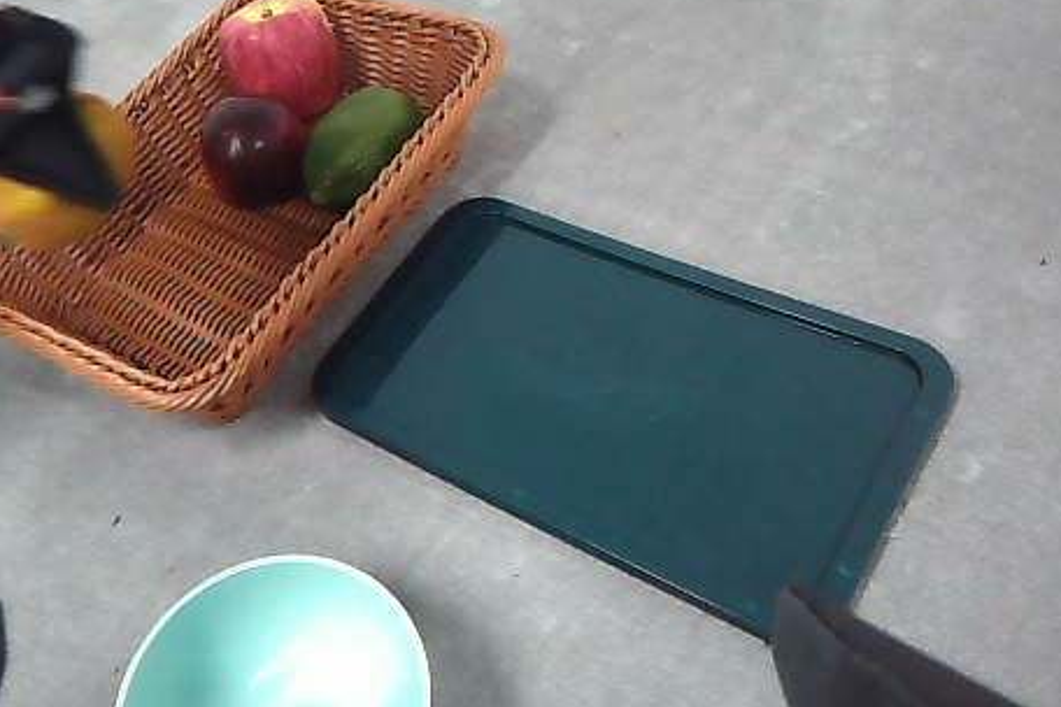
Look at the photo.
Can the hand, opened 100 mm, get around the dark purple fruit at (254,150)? yes
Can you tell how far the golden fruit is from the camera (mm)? 462 mm
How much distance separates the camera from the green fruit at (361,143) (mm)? 553 mm
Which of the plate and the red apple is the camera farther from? the red apple
